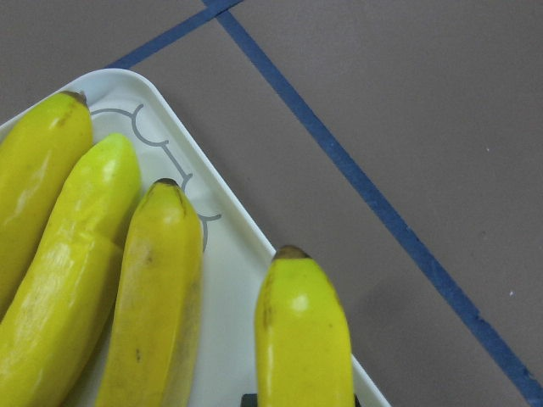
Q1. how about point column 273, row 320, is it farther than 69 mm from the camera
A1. Yes

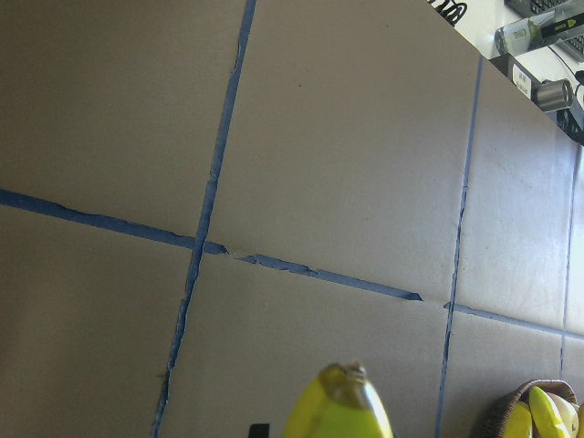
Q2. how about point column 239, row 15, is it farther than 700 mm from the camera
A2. No

